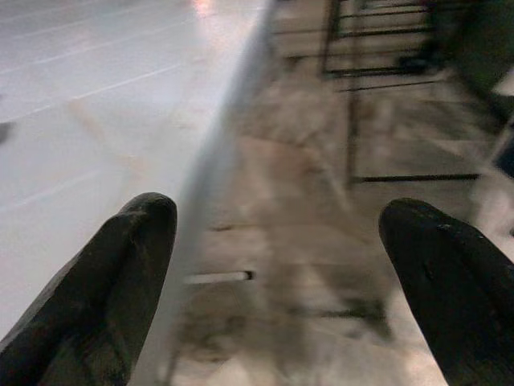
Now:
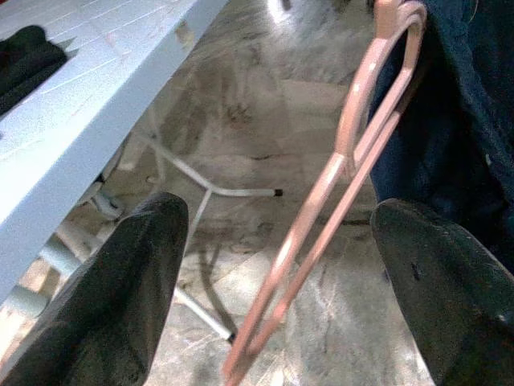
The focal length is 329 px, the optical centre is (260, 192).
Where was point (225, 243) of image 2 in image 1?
[184, 347]
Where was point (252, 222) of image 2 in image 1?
[218, 316]
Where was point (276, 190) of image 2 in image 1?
[247, 273]
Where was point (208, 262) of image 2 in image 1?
[162, 378]
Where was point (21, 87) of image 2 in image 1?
out of view
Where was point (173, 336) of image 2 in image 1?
out of view
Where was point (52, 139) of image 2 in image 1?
out of view
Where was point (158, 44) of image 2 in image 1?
[207, 157]
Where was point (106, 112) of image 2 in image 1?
hidden
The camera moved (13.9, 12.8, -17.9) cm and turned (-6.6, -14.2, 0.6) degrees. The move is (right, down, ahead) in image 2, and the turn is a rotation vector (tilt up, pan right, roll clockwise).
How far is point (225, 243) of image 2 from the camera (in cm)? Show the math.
Same point in image 1: (184, 347)
Lens distortion: small
With the camera's turn undone = (184, 347) rotated by (6.6, 14.2, -0.6) degrees = (270, 300)
Parallax in y = 300 - 243 = 57 px
Pixels from centre = 300 - 192 = 108 px
Depth = (focal length · move down - pixels from centre · move ahead) / parallax = (329 · 12.8 - 108 · (-17.9)) / 57 = (4211.2 - (-1933.2)) / 57 = 6144.4 / 57 = 107.8 cm
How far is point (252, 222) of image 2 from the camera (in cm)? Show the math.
Same point in image 1: (218, 316)
Lens distortion: small
With the camera's turn undone = (218, 316) rotated by (6.6, 14.2, -0.6) degrees = (301, 274)
Parallax in y = 274 - 222 = 52 px
Pixels from centre = 274 - 192 = 82 px
Depth = (focal length · move down - pixels from centre · move ahead) / parallax = (329 · 12.8 - 82 · (-17.9)) / 52 = (4211.2 - (-1467.8)) / 52 = 5679 / 52 = 109.2 cm
